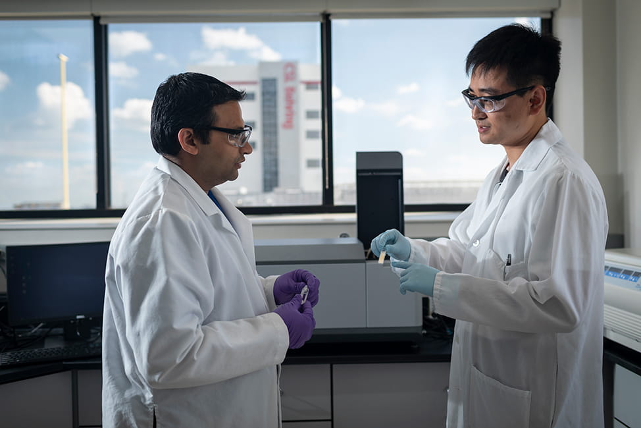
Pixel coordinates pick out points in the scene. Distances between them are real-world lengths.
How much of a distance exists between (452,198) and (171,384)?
2516 millimetres

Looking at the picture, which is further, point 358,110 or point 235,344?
point 358,110

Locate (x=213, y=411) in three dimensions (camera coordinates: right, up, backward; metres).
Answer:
(-0.24, -0.43, -0.97)

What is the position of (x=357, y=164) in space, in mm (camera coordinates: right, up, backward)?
(147, 198, -1770)

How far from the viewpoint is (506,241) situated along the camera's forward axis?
3.59 feet

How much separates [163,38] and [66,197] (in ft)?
4.13

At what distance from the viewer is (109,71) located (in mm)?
2969

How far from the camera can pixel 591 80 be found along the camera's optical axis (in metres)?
2.53

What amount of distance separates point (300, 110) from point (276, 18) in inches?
23.3

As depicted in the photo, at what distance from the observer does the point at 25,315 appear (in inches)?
72.4

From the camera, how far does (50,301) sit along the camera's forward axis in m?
1.87

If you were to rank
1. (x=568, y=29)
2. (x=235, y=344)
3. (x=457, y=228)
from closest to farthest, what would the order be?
(x=235, y=344)
(x=457, y=228)
(x=568, y=29)

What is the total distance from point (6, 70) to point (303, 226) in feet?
7.31

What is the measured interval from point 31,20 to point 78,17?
33 cm

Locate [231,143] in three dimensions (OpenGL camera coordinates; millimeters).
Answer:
(-218, 171, -1071)

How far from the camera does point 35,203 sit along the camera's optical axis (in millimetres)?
2957

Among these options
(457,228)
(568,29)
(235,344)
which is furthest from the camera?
(568,29)

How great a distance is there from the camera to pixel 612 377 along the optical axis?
1547 millimetres

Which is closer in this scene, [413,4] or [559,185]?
[559,185]

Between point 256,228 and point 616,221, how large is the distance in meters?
2.13

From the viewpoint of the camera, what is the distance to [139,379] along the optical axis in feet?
3.10

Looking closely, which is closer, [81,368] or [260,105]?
[81,368]

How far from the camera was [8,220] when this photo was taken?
292 centimetres
